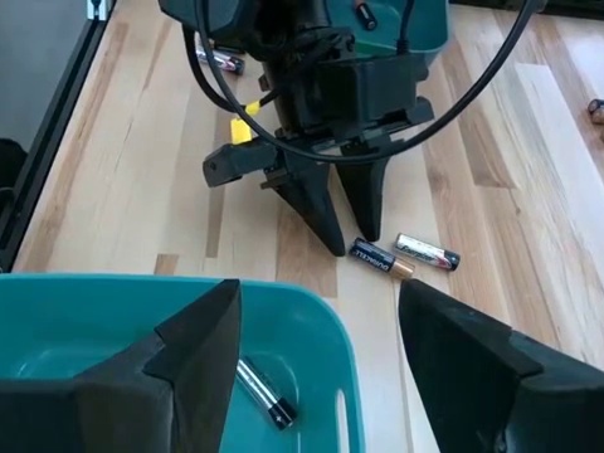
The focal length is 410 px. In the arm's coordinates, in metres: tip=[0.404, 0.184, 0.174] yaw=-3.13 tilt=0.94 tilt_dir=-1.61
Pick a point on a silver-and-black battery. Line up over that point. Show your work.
Silver-and-black battery: at (269, 402)
Where the gripper would land: (282, 406)
Gap right in the image ≈ -0.007 m
Gap up in the image ≈ 0.003 m
Image right, in the arm's axes = (cos(yaw), sin(yaw)) = (cos(-3.13), sin(-3.13)) = (-1.000, -0.012)
Image up, in the arm's axes = (-sin(yaw), cos(yaw)) = (0.012, -1.000)
Move = gap right · image right + gap up · image up = -0.007 · (-1.000, -0.012) + 0.003 · (0.012, -1.000) = (0.007, -0.003) m
Goal = tip + move = (0.404, 0.184) + (0.007, -0.003) = (0.411, 0.181) m
Distance to move = √(0.007² + (-0.003)²) = 0.008 m
Already lined up (within 0.02 m)? 0.008 < 0.02, so yes
